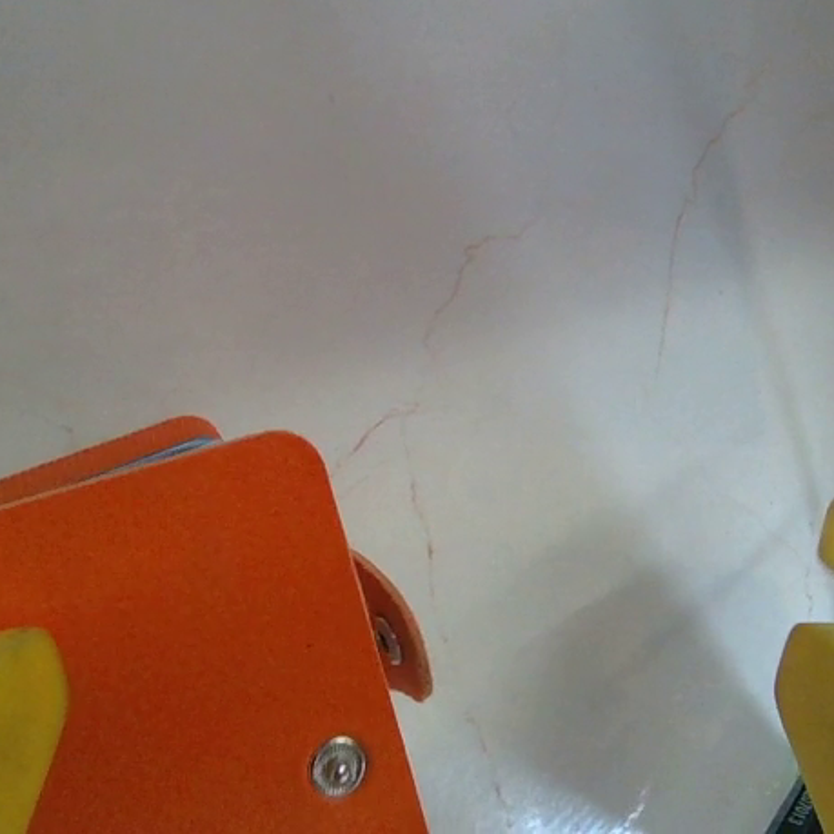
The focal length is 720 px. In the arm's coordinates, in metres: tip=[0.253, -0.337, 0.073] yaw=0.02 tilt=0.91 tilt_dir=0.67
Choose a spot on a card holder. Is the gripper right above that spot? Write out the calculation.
Card holder: at (133, 635)
Spot straight below the gripper: (329, 636)
Gap right in the picture ≈ -0.025 m
Gap up in the picture ≈ 0.002 m
Picture right, in the arm's axes = (cos(yaw), sin(yaw)) = (cos(0.02), sin(0.02)) = (1.000, 0.020)
Picture up, in the arm's axes = (-sin(yaw), cos(yaw)) = (-0.020, 1.000)
Move = gap right × picture right + gap up × picture up = -0.025 × (1.000, 0.020) + 0.002 × (-0.020, 1.000) = (-0.025, 0.002) m
New position = tip + move = (0.253, -0.337) + (-0.025, 0.002) = (0.228, -0.335) m
Length of the move = √((-0.025)² + 0.002²) = 0.025 m
Lined up (within 0.02 m)? 0.025 ≥ 0.02, so no
